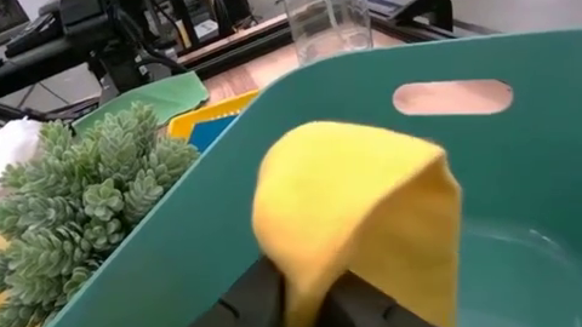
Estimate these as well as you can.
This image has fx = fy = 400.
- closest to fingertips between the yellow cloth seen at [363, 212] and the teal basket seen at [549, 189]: The yellow cloth
